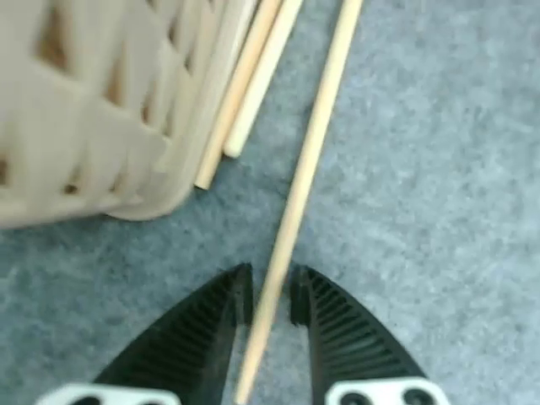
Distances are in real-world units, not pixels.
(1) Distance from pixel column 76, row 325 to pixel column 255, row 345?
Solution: 0.055m.
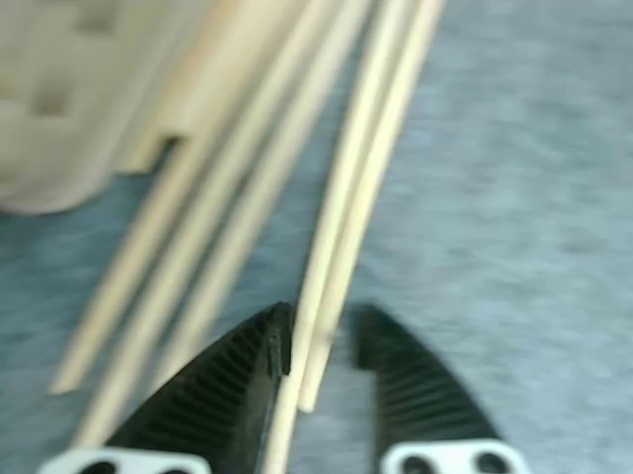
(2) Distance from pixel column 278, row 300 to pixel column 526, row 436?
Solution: 0.086m.
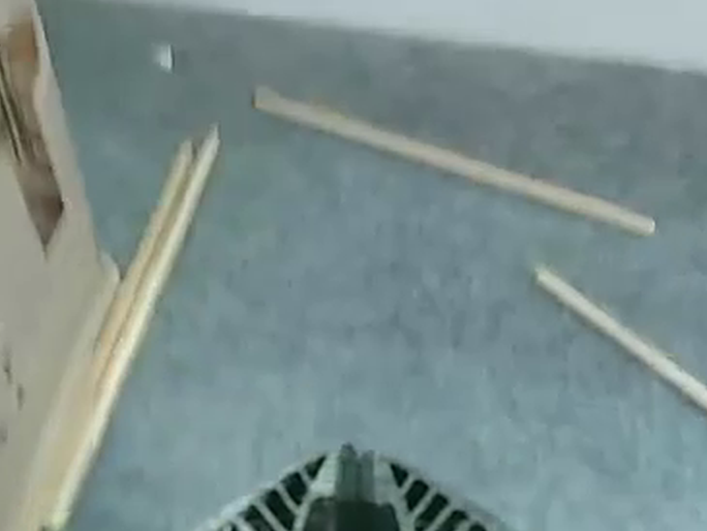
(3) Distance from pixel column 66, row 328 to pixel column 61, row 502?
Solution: 0.064m.
